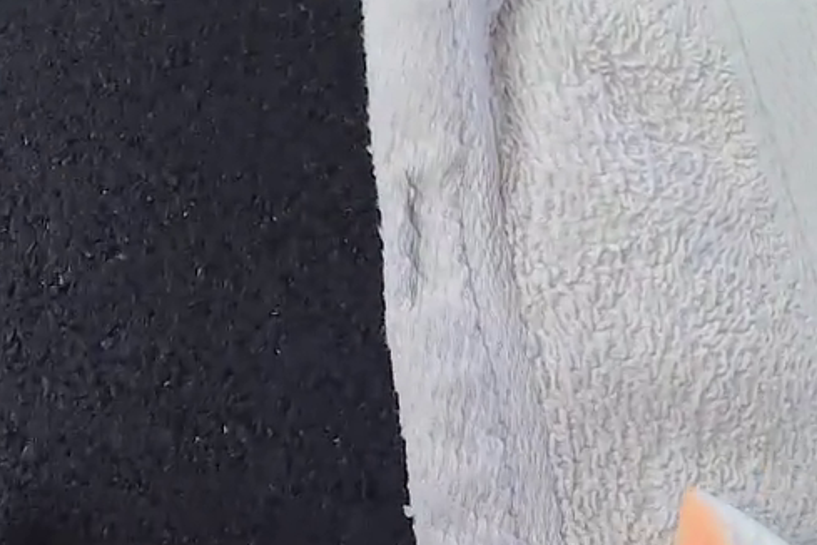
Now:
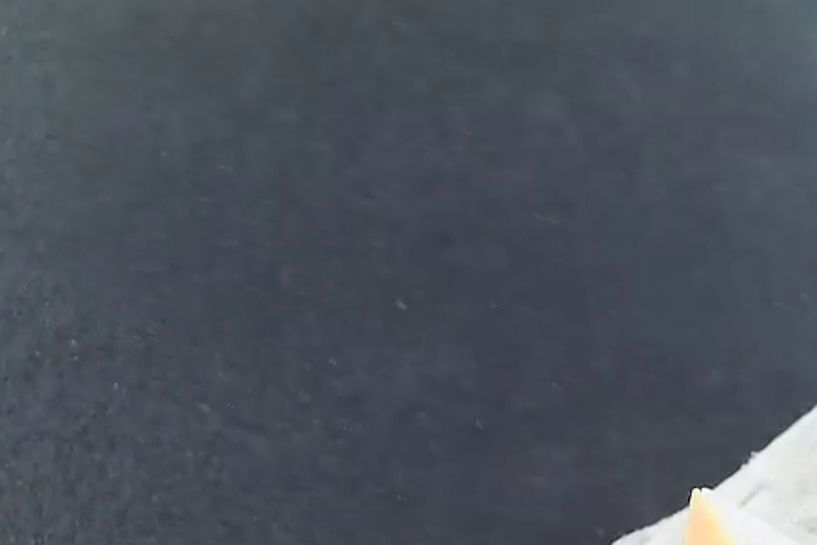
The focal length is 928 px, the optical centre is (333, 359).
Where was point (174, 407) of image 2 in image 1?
[173, 436]
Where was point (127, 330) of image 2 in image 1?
[66, 230]
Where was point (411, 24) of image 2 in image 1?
out of view
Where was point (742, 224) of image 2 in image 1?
out of view
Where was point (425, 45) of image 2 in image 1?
out of view
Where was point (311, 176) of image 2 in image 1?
out of view
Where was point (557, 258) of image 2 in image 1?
out of view
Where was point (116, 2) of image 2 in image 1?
out of view
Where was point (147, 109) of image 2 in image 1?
out of view
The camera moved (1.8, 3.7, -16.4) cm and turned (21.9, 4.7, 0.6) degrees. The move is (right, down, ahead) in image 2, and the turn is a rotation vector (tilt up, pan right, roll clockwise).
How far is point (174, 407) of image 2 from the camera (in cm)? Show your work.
In image 1: (173, 436)
Lens distortion: small
Corrected for the turn = (173, 436) rotated by (-21.9, -4.7, -0.6) degrees = (72, 833)
Shift in y = 833 − 407 = 426 px
Pixels from centre = 833 − 359 = 474 px
Depth = (focal length × move down − pixels from centre × move ahead) / shift = (928 × 3.7 − 474 × (-16.4)) / 426 = (3433.6 − (-7773.6)) / 426 = 11207.2 / 426 = 26.3 cm
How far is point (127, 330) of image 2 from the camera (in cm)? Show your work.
In image 1: (66, 230)
Lens distortion: too large to triangulate
Depth ≈ 27.7 cm
